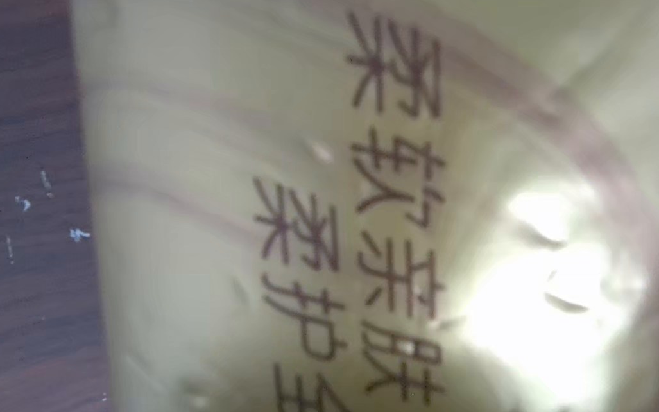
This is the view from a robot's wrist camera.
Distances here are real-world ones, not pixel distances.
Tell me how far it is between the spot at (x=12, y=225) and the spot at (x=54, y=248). 0.6 inches
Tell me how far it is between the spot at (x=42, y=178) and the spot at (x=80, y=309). 1.6 inches
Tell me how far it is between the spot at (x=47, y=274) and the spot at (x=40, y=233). 0.5 inches
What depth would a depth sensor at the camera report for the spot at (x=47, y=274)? 5.7 inches
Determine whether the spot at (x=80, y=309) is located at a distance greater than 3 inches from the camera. yes
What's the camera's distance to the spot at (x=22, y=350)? 6.0 inches
